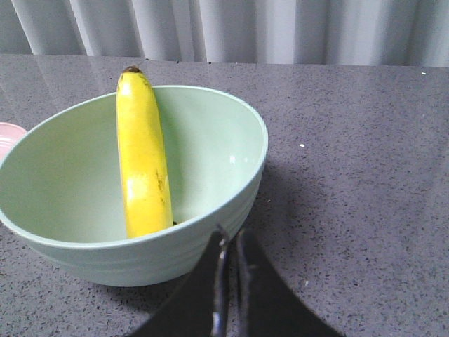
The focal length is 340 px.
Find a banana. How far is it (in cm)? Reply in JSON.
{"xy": [145, 186], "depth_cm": 27.4}
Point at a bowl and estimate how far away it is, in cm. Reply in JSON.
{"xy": [61, 203], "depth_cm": 28.1}
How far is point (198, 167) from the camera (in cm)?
34.4
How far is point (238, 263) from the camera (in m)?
0.091
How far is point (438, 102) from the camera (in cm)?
45.2
